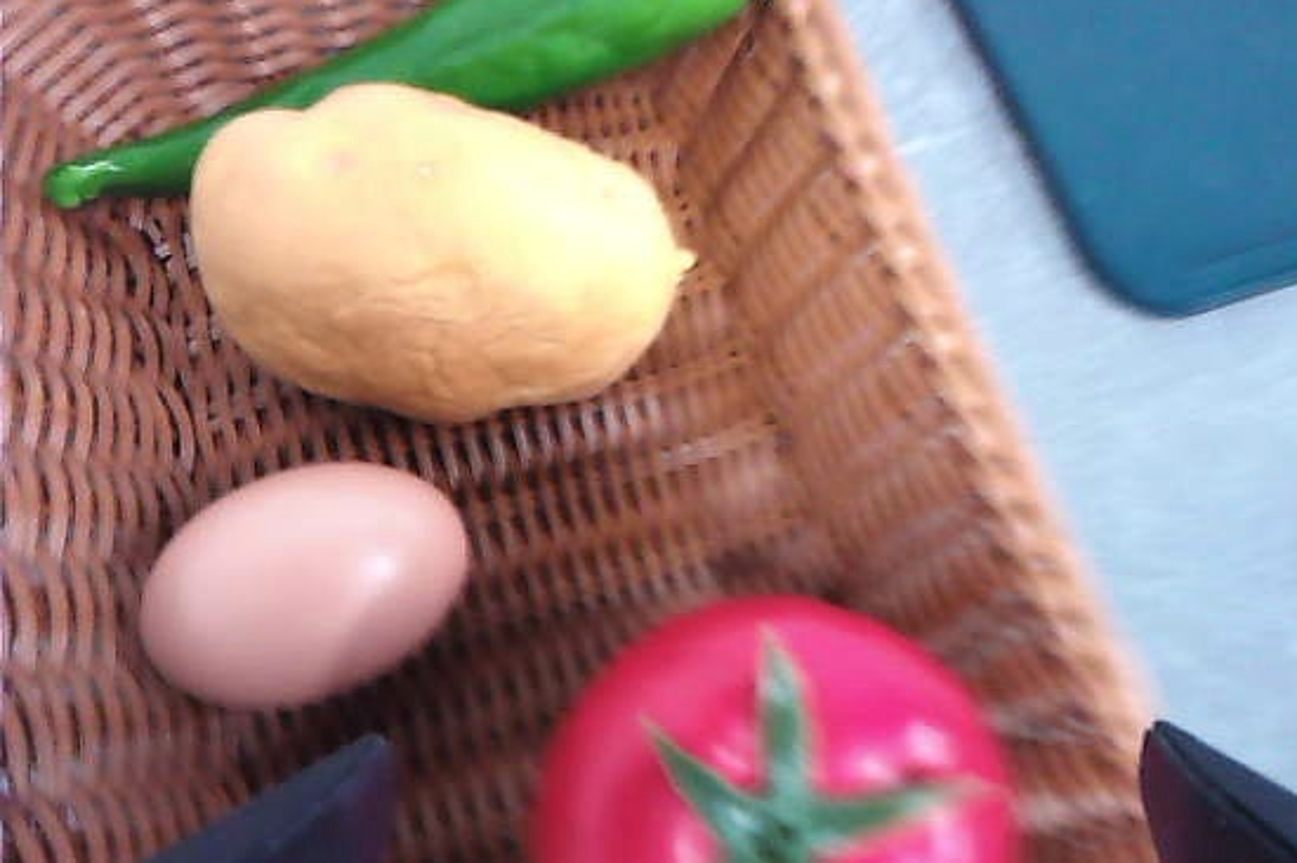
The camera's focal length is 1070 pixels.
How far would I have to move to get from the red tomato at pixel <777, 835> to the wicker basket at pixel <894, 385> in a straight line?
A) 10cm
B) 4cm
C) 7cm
A
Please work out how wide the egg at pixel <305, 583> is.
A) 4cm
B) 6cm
A
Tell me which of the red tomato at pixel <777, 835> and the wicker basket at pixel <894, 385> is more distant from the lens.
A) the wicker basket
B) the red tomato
A
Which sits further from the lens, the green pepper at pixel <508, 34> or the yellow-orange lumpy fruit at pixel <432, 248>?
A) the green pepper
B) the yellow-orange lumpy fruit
A
